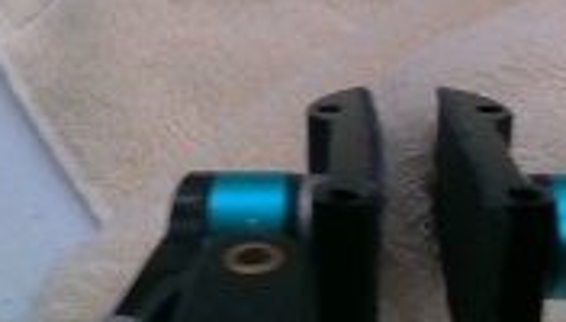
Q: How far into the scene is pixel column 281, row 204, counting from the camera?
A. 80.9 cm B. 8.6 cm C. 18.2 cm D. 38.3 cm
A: B
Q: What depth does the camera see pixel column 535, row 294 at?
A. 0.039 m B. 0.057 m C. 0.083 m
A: C
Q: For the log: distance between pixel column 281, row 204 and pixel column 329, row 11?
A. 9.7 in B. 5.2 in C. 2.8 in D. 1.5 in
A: B
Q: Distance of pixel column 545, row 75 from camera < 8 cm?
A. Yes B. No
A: B
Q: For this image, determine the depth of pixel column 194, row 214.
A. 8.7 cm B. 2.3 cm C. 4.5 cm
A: A
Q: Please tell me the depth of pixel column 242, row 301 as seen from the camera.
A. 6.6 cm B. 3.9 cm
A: A
